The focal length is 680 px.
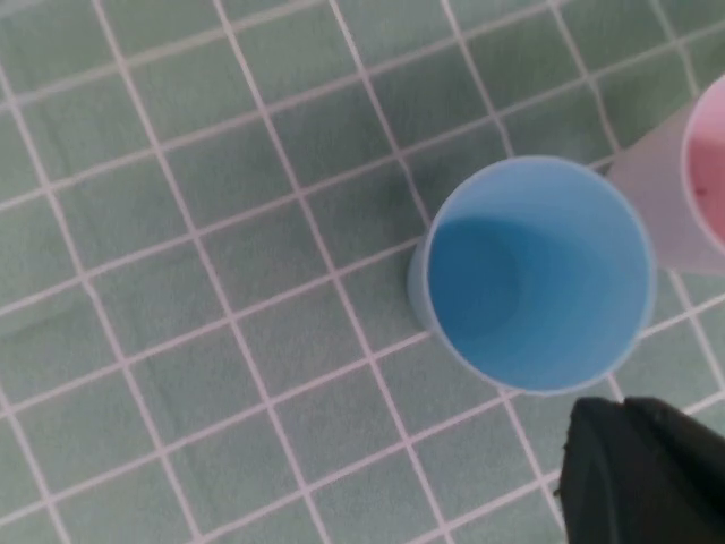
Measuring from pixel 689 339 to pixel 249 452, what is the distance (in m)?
0.19

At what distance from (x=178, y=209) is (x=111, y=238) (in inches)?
1.14

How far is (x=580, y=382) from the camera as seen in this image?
22.0cm

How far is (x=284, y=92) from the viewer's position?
11.52 inches

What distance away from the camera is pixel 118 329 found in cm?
27.7

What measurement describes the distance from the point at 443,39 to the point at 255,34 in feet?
0.27

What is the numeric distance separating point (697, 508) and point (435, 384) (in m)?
0.21

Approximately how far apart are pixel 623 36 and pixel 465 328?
5.84 inches

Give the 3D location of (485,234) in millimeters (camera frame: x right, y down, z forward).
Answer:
(54, -20, 286)

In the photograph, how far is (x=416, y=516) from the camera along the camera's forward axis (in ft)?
0.92

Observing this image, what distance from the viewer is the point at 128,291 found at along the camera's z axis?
0.28 metres

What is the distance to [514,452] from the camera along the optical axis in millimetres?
286

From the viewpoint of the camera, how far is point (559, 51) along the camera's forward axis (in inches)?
11.94

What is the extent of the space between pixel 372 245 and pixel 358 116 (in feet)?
0.18

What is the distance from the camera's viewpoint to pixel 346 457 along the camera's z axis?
0.28 metres

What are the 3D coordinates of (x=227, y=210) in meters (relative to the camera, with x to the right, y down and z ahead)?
(-0.053, -0.029, 0.286)

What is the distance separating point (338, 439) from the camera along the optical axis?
28.1cm

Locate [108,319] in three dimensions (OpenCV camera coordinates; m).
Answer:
(-0.099, 0.015, 0.277)
